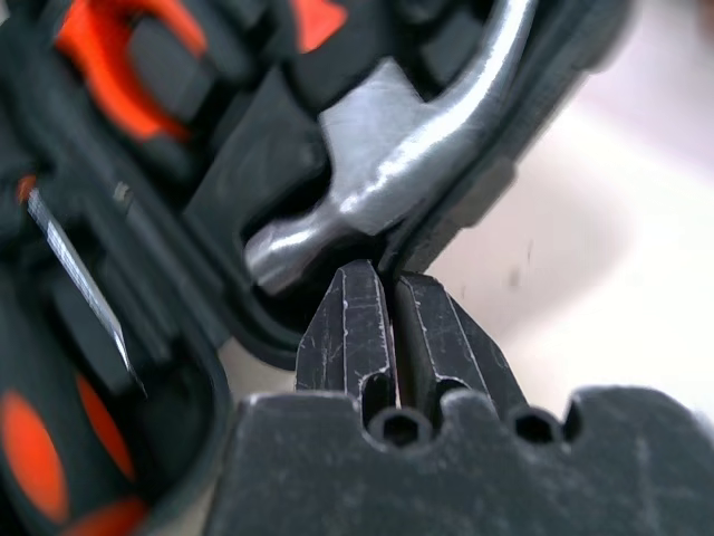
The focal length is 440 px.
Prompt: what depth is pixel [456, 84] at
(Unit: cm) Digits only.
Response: 9.5

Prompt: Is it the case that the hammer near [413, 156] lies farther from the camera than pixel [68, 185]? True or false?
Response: false

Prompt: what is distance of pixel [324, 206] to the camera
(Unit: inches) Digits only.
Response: 4.1

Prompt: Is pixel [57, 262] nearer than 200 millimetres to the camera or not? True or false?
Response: true

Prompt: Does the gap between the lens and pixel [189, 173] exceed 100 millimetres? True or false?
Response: true

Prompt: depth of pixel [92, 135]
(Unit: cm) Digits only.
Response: 14.9

